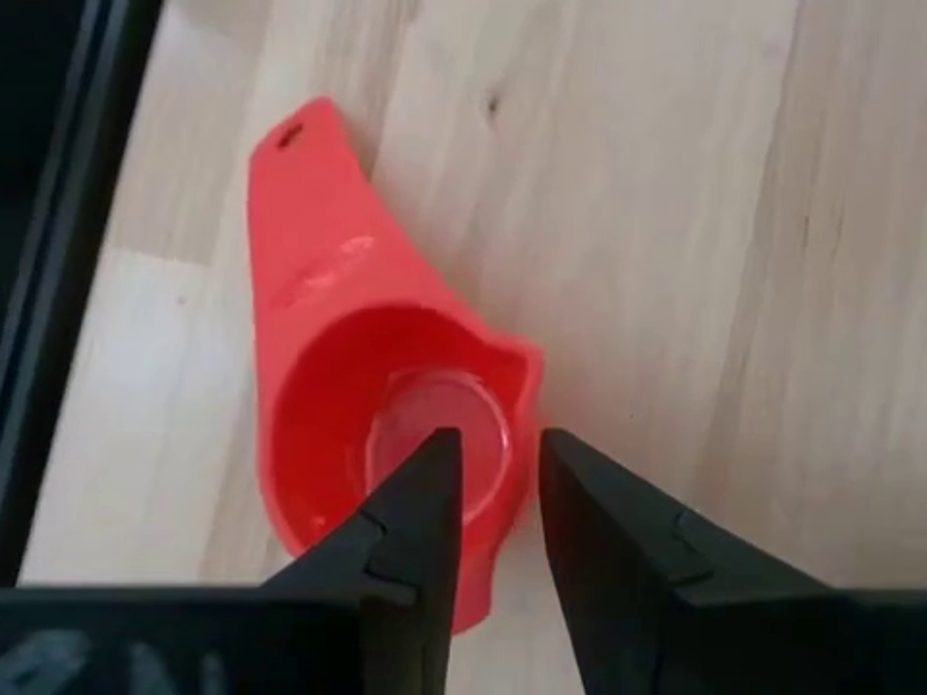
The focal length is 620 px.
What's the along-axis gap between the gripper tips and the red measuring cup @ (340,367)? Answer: 0.035 metres.
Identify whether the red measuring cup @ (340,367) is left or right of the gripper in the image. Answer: Left.
